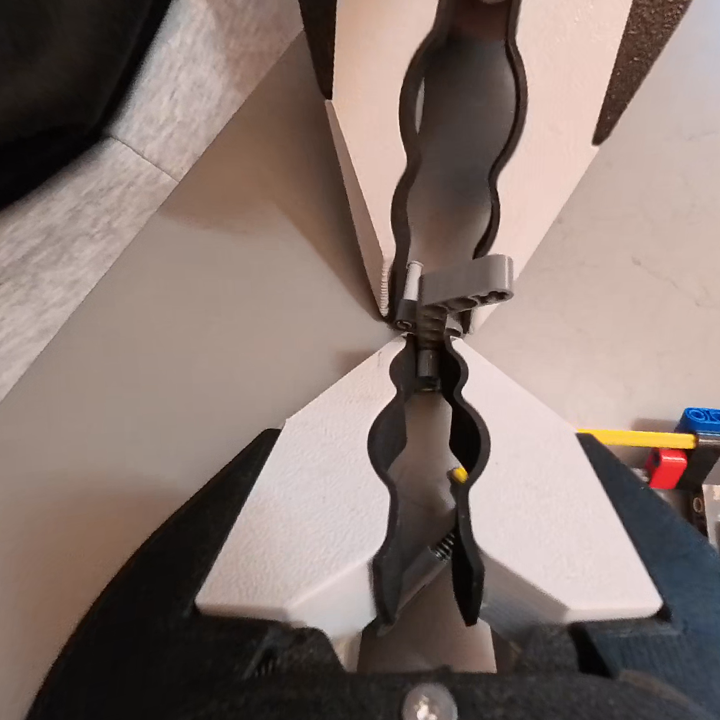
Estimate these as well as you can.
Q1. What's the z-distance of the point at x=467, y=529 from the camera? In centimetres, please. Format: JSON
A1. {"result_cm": 7.1}

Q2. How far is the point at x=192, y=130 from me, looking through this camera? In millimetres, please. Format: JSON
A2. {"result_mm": 257}

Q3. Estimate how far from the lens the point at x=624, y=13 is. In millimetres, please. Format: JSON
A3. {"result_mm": 105}

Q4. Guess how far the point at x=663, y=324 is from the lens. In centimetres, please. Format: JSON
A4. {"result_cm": 16.2}

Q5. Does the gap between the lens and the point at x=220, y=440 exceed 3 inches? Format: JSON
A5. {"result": true}

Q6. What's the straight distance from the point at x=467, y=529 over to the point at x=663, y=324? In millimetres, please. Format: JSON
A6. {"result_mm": 138}

